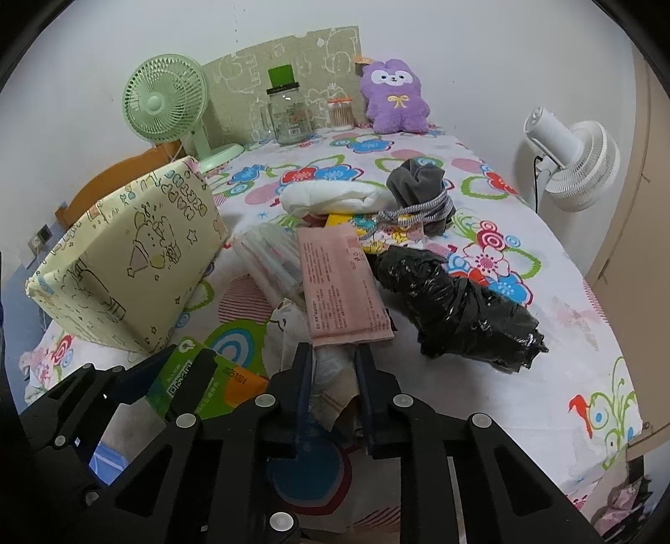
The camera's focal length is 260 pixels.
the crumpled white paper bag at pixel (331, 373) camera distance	112 millimetres
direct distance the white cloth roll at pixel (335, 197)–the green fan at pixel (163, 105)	481 millimetres
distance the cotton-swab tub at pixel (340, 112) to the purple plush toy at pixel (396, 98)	137 millimetres
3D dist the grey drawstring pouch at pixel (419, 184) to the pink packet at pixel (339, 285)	98 millimetres
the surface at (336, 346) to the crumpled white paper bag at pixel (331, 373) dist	17 millimetres
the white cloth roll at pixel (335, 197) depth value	189 millimetres
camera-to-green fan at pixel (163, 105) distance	339 millimetres
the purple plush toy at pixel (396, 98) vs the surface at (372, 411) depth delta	341 millimetres
